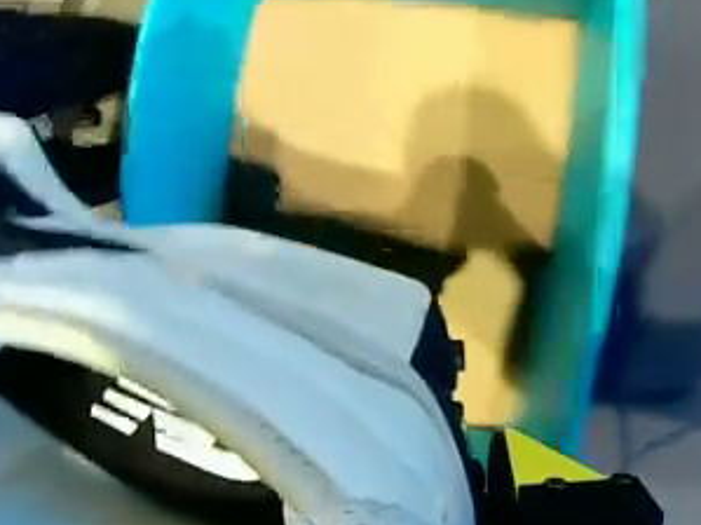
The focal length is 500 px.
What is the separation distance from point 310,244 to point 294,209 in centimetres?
3.2

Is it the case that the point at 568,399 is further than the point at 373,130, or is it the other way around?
the point at 373,130

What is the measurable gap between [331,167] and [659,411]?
0.363 m

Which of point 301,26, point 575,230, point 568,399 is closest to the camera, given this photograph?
point 568,399

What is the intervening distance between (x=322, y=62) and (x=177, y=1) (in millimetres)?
138

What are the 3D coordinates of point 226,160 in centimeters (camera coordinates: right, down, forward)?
(-11.1, -8.6, 41.8)

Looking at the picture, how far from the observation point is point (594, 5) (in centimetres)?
27.3

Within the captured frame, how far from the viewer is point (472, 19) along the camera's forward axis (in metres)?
0.355

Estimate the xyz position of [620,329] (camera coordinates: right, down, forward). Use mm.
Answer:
(224, 59, 370)

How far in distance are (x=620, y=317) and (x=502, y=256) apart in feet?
0.380

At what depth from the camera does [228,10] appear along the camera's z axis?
35.7 cm

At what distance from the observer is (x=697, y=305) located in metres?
0.349

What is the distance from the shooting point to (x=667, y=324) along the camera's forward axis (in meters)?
0.359

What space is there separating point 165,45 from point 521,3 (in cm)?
26.4

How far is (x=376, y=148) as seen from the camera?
0.390 metres

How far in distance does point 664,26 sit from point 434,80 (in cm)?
20.6

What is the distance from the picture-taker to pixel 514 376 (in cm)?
39.3

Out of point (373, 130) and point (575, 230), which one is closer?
point (575, 230)

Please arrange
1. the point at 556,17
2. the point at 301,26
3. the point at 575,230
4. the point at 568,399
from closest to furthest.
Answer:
the point at 568,399
the point at 575,230
the point at 556,17
the point at 301,26

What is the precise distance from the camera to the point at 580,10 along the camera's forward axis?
311 millimetres

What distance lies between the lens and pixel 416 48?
37.0 cm

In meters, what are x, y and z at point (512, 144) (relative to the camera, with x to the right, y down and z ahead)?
(0.124, -0.093, 0.364)

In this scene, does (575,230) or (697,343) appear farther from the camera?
(697,343)
